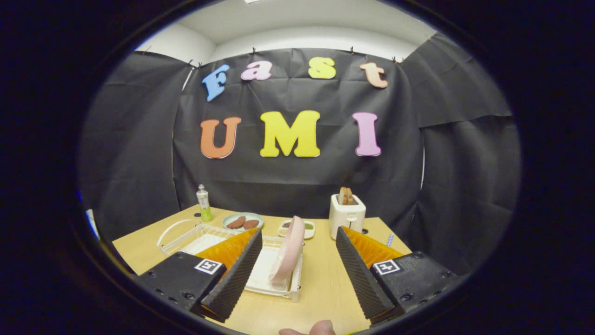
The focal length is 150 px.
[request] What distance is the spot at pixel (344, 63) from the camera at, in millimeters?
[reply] about 785 mm
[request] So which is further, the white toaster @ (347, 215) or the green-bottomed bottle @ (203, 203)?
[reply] the green-bottomed bottle
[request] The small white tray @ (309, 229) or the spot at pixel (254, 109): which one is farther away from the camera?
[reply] the spot at pixel (254, 109)
